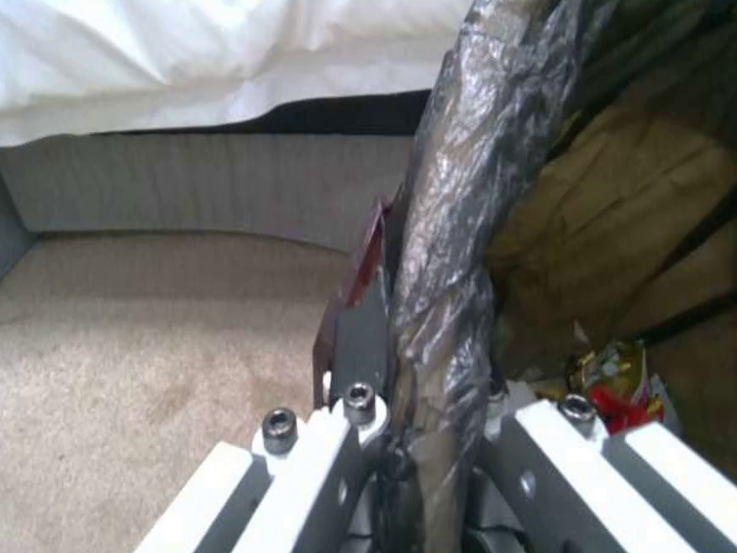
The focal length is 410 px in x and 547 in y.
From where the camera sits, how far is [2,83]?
39.7 cm

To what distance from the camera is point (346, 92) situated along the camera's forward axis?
16.22 inches

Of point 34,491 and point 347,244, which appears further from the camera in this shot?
point 347,244

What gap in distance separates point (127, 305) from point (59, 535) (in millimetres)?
254

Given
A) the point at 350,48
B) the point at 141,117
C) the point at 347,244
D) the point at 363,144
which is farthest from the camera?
the point at 347,244

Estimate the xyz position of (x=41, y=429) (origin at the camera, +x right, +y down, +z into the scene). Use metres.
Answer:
(-0.378, 0.133, 0.463)

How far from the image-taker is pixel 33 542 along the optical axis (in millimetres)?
391

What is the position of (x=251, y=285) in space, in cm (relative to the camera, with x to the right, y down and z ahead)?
(-17.6, 1.0, 61.7)

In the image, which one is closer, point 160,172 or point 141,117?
point 141,117

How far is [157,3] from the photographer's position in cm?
35.6

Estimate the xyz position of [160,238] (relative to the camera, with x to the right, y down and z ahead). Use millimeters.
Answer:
(-347, -48, 677)

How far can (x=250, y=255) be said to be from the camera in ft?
2.159

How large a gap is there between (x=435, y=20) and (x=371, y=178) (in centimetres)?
23.1

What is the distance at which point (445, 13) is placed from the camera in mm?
357

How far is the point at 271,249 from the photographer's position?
667 millimetres

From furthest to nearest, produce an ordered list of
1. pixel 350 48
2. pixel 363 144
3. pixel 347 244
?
pixel 347 244
pixel 363 144
pixel 350 48

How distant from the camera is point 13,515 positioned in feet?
1.330

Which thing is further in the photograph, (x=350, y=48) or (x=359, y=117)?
(x=359, y=117)

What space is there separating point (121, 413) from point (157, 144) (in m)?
0.292

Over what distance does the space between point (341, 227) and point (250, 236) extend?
16.6 cm

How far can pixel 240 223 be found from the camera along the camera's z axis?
66.4 cm

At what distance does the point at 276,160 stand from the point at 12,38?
0.985 feet

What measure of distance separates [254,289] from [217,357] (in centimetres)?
10.5
